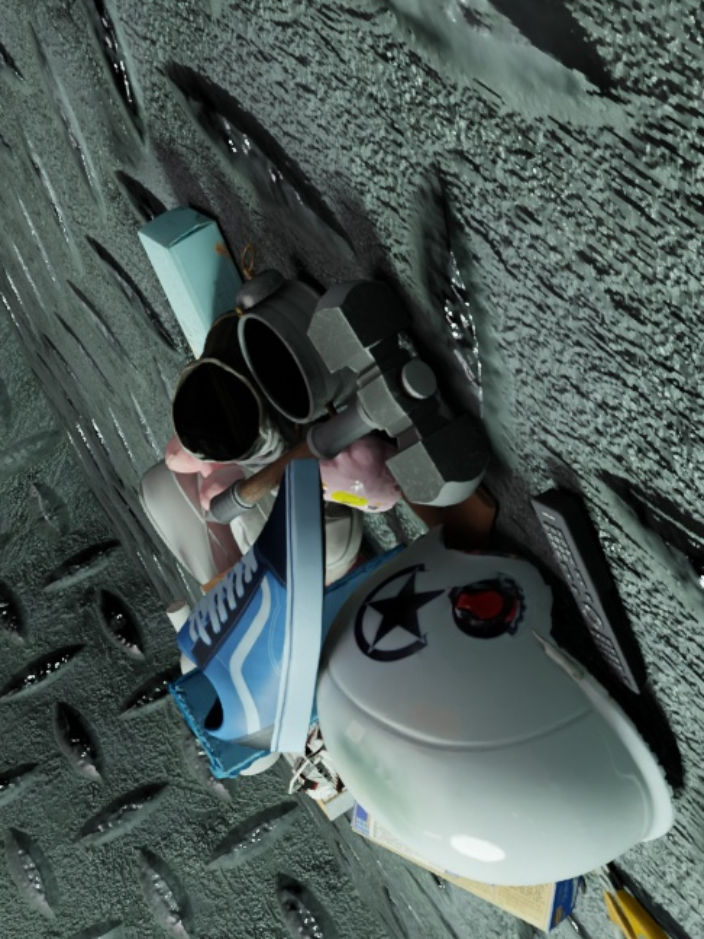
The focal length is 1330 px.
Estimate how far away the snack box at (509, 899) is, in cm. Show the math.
Edges: (351, 830), (574, 907)
Physical span across the line of sight ≈ 20.7 cm
Apparent span = √((574 - 351)² + (907 - 830)²) = 236 px
Depth = focal length · physical span / apparent span = 1330 · 20.7 / 236 = 116.7 cm
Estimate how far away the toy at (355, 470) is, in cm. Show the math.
Edges: (320, 484), (397, 484)
Physical span across the line of sight ≈ 5.7 cm
Apparent span = 397 - 320 = 77 px
Depth = focal length · physical span / apparent span = 1330 · 5.7 / 77 = 98.5 cm
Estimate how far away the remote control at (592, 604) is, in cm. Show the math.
Edges: (550, 489), (640, 694)
Physical span across the line of sight ≈ 12.9 cm
Apparent span = √((640 - 550)² + (694 - 489)²) = 224 px
Depth = focal length · physical span / apparent span = 1330 · 12.9 / 224 = 76.6 cm
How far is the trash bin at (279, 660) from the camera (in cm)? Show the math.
Edges: (308, 548), (308, 792)
Physical span across the line of sight ≈ 24.4 cm
Apparent span = 792 - 548 = 244 px
Depth = focal length · physical span / apparent span = 1330 · 24.4 / 244 = 133.0 cm
